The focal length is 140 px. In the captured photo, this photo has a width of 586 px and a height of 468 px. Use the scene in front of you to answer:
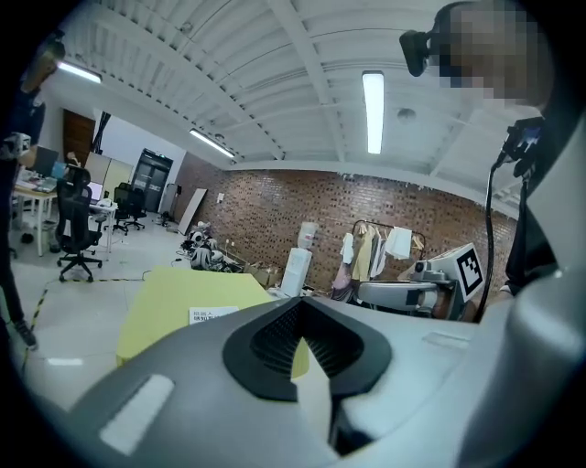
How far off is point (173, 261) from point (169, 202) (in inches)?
211.23

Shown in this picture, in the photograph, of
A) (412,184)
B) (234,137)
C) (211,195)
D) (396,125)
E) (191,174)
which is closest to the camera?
(396,125)

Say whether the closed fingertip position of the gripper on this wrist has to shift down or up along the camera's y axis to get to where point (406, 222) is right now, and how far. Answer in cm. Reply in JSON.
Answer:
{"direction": "up", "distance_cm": 19.5}

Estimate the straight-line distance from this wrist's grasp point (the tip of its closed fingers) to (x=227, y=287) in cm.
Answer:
71.8

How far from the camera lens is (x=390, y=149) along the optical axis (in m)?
1.944

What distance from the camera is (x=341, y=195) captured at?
8.124ft

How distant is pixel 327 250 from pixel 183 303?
7.457 feet

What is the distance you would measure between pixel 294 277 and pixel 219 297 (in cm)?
183.1

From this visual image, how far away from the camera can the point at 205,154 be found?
10.951 feet

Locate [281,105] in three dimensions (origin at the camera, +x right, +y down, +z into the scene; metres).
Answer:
(-0.245, -1.965, 1.708)

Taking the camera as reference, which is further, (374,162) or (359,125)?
(374,162)

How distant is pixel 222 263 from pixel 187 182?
575.1 centimetres

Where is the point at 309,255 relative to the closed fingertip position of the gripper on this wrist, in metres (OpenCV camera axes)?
(0.219, 0.384, 2.323)

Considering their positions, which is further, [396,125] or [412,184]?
[412,184]

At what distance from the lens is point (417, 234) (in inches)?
61.92

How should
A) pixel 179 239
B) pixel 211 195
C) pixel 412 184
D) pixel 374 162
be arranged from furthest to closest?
pixel 211 195
pixel 179 239
pixel 374 162
pixel 412 184

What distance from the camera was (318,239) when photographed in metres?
2.555

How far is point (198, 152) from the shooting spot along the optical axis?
10.254 feet

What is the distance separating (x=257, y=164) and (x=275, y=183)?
0.974 meters

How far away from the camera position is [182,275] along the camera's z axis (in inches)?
23.51

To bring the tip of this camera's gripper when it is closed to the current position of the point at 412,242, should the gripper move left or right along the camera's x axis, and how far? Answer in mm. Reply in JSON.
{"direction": "right", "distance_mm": 1575}

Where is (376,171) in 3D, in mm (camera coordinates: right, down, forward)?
(1469, -1108, 2236)

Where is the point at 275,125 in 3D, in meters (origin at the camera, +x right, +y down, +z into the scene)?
(-0.423, -2.023, 2.251)

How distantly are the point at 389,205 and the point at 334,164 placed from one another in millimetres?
1319

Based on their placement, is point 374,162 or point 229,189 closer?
point 374,162

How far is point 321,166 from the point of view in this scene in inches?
106.62

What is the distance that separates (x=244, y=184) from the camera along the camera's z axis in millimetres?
3595
